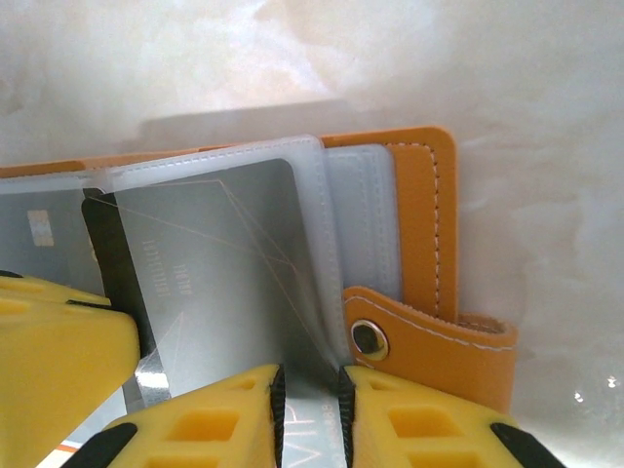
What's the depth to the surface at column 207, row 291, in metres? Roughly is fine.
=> Approximately 0.09 m
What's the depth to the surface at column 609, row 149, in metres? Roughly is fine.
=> Approximately 0.07 m
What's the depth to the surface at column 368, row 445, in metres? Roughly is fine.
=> Approximately 0.07 m
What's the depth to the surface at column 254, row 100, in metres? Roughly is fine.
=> Approximately 0.09 m
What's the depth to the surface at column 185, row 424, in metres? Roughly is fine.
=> Approximately 0.07 m
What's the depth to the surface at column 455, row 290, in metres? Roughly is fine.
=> Approximately 0.08 m
